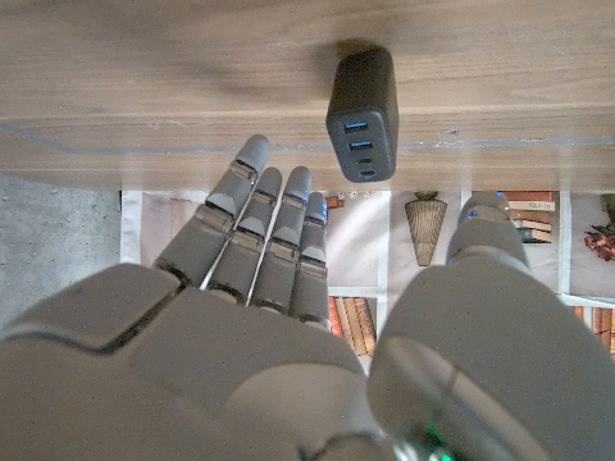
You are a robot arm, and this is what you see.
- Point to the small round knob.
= not in view
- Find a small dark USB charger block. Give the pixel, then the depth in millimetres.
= (364, 114), 140 millimetres
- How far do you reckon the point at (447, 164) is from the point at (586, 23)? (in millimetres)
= 245
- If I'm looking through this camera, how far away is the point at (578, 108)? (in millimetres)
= 228
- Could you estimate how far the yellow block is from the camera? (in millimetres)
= not in view
